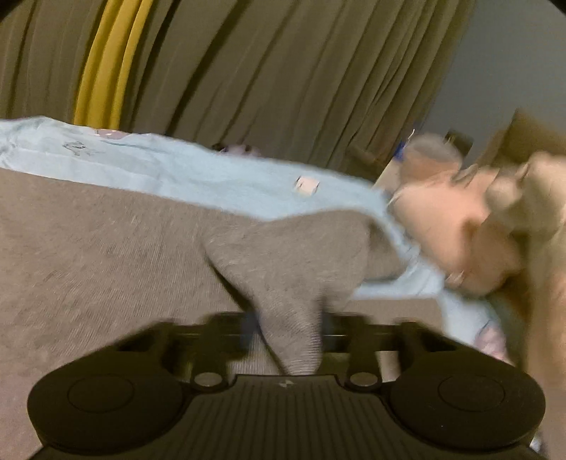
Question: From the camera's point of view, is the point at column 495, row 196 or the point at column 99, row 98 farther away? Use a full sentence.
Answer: Of the point at column 99, row 98 and the point at column 495, row 196, the one with the larger depth is the point at column 99, row 98.

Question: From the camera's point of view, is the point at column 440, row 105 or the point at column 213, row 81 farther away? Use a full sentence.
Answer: Of the point at column 213, row 81 and the point at column 440, row 105, the one with the larger depth is the point at column 440, row 105.

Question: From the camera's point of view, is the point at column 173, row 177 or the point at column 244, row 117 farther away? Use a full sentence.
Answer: Of the point at column 244, row 117 and the point at column 173, row 177, the one with the larger depth is the point at column 244, row 117.

